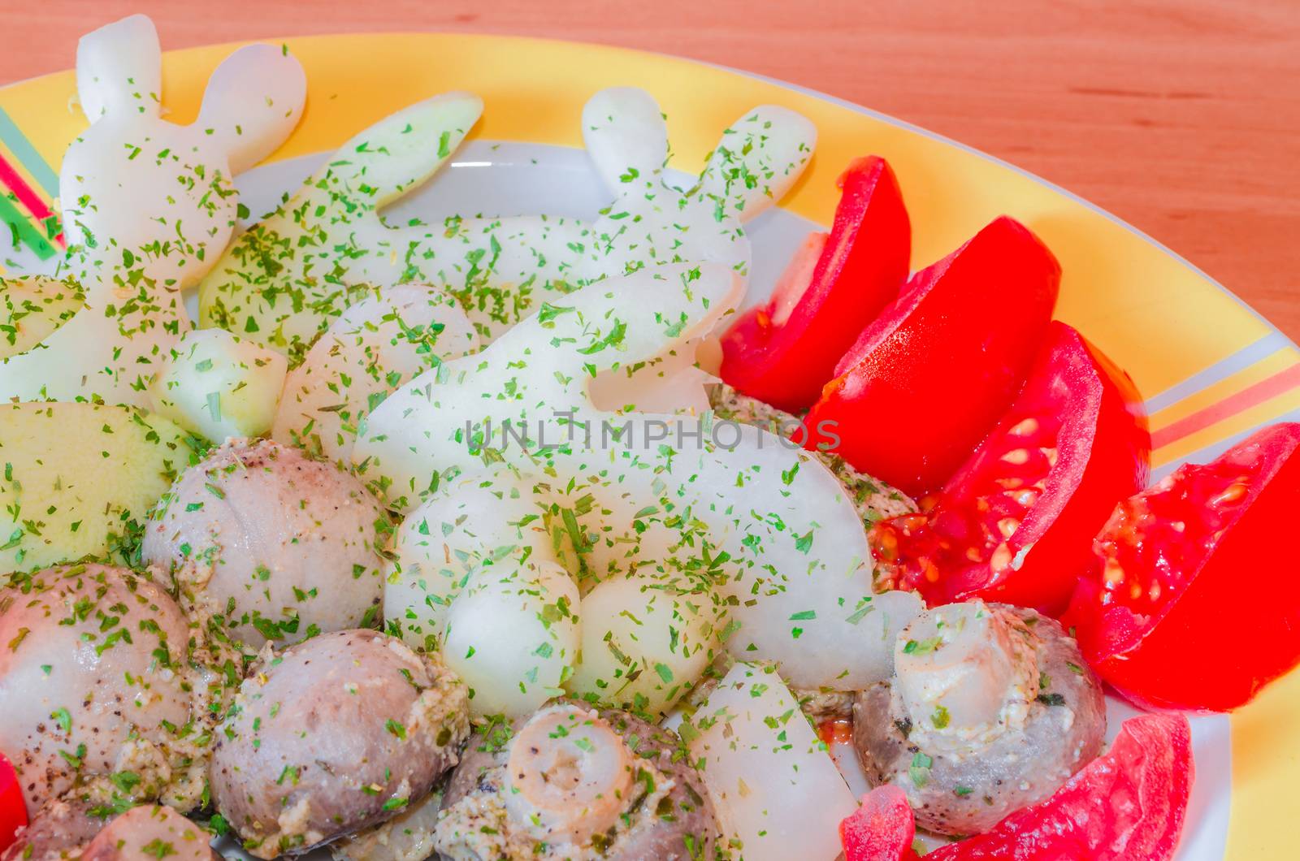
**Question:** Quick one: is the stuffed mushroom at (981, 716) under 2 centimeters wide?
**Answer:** No.

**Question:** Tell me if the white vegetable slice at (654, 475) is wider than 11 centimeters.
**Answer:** No.

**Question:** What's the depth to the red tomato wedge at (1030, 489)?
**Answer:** Around 26.6 centimeters.

